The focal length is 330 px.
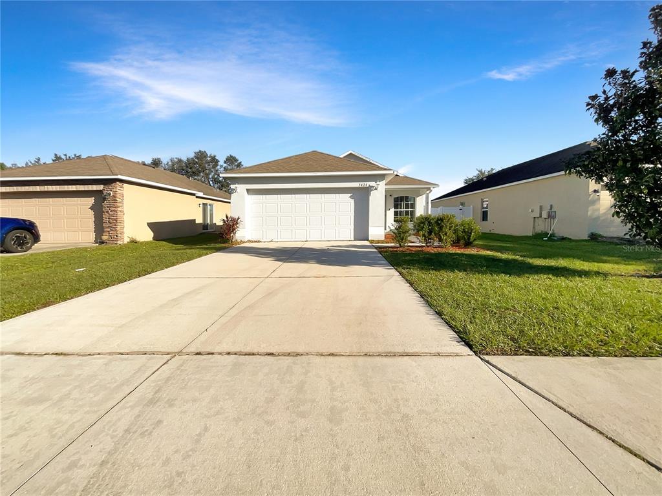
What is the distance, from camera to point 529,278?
680 cm

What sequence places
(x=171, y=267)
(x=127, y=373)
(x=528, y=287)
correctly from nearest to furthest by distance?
(x=127, y=373)
(x=528, y=287)
(x=171, y=267)

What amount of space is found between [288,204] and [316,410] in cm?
1348

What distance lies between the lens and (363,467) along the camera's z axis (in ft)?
6.51

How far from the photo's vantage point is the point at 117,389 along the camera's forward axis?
2.88m

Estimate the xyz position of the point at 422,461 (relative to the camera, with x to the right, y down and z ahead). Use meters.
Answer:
(0.57, 1.32, 2.03)

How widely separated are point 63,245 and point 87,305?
12.7 meters

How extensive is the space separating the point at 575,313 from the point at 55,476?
5638 mm

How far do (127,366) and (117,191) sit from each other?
46.9 feet

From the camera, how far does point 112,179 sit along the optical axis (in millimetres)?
14672

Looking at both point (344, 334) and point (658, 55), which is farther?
point (658, 55)

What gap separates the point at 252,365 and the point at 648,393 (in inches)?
137

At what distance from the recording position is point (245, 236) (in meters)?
15.4

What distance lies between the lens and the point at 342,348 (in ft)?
11.9

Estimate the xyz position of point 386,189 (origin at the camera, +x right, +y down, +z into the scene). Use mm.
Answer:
(3280, -3472, 19391)

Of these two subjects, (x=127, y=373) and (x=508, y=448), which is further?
(x=127, y=373)

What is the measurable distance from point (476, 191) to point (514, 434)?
2678cm

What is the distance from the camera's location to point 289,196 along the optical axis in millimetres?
15500

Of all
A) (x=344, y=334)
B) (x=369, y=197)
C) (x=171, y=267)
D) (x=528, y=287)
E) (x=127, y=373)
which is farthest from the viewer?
(x=369, y=197)

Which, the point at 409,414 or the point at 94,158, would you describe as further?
the point at 94,158

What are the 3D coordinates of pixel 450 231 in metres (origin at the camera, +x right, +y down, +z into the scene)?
(4.37, -0.60, 11.91)

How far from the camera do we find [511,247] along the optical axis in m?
13.2

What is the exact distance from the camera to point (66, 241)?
15.7m
